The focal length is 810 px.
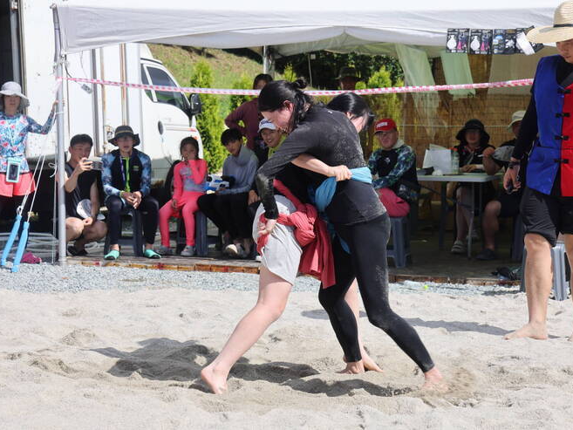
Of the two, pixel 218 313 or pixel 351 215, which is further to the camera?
pixel 218 313

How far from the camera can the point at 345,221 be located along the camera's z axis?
139 inches

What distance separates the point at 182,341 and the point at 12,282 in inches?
102

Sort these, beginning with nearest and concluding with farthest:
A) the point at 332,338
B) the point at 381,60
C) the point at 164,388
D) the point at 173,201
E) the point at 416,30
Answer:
the point at 164,388 → the point at 332,338 → the point at 416,30 → the point at 173,201 → the point at 381,60

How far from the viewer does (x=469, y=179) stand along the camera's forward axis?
741 cm

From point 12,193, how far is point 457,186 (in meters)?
4.66

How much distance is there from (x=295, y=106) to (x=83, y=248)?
527 cm

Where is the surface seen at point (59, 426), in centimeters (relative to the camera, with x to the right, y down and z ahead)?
(-86, 80, 308)

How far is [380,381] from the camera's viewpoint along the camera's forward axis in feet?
12.8

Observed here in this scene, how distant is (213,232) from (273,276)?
252 inches

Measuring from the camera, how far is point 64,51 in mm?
7314

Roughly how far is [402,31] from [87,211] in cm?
365

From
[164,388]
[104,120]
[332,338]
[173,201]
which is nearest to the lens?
[164,388]

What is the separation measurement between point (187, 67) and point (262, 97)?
26.0 m

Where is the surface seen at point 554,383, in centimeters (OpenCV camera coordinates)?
(127, 80, 381)

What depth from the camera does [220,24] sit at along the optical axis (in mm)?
7058

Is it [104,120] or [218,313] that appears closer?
[218,313]

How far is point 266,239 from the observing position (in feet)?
11.7

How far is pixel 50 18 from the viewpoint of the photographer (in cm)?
954

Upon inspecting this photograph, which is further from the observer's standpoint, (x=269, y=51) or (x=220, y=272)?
(x=269, y=51)

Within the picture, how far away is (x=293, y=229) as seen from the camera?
3.57 metres

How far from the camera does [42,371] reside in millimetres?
3936

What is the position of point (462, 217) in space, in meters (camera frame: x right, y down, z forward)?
(1.81, 0.03, 8.24)
